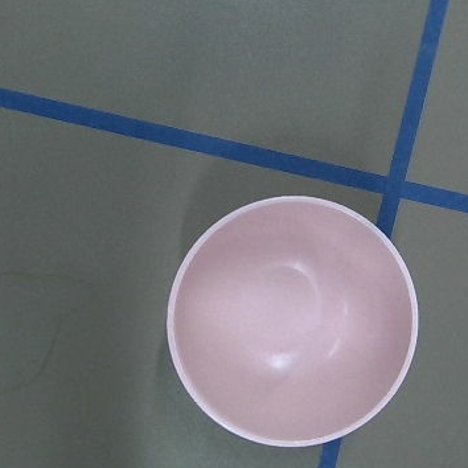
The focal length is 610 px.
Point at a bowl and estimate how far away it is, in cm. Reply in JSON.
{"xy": [291, 321], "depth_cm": 34.9}
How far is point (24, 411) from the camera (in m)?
0.36
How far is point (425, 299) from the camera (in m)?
0.36
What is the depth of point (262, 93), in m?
0.35
